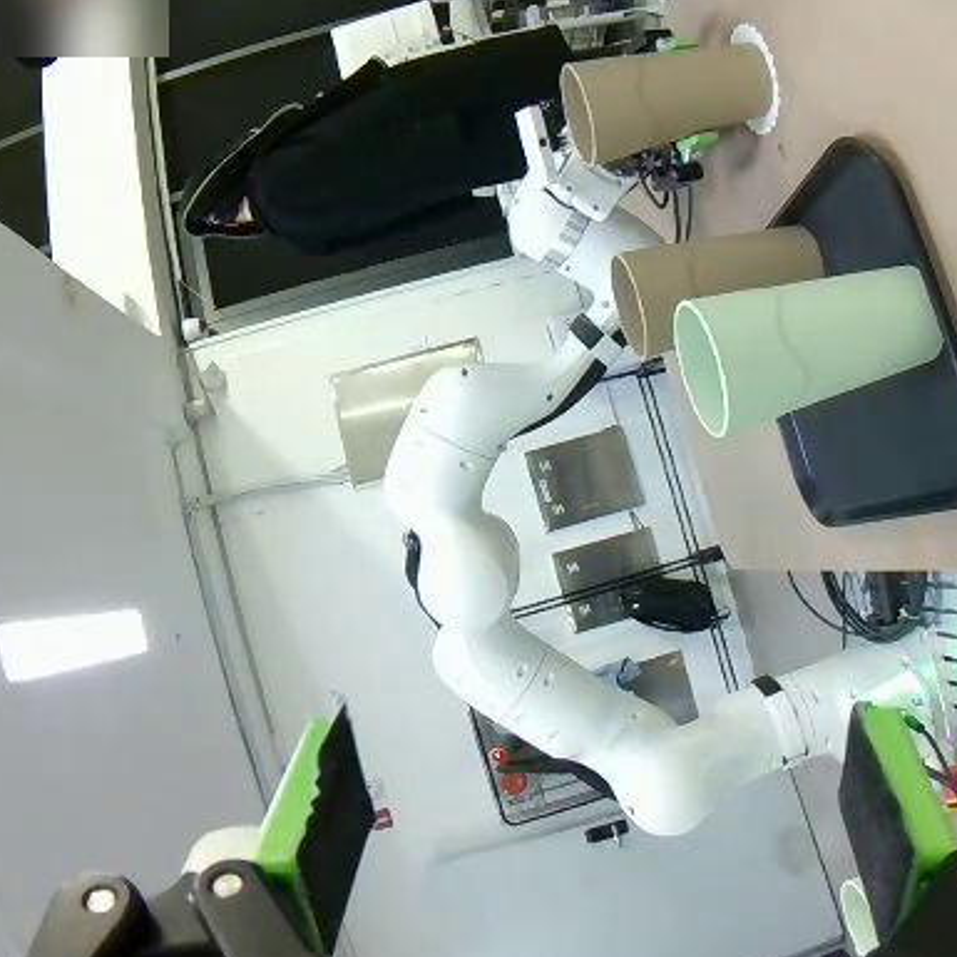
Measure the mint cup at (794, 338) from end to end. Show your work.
Real size ≈ 16.6 cm
Endpoints: (684, 375), (927, 294)
Apparent size = √((927 - 684)² + (375 - 294)²) = 256 px
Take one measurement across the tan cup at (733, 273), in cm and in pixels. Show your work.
Real size ≈ 16.5 cm
Endpoints: (620, 311), (816, 246)
Apparent size = √((816 - 620)² + (311 - 246)²) = 206 px
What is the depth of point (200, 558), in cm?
386.5
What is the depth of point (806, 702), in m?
1.012
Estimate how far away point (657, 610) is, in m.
3.975
